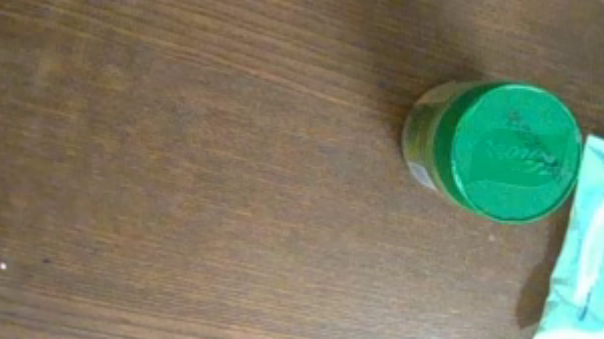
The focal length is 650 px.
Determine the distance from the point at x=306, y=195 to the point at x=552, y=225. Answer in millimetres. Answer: 155
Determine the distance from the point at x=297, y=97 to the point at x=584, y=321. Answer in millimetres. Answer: 215
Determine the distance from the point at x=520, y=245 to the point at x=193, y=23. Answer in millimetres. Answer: 236
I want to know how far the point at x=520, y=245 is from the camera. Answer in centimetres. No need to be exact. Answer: 40
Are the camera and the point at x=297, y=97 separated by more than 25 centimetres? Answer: Yes
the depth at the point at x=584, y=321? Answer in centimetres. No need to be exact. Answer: 39
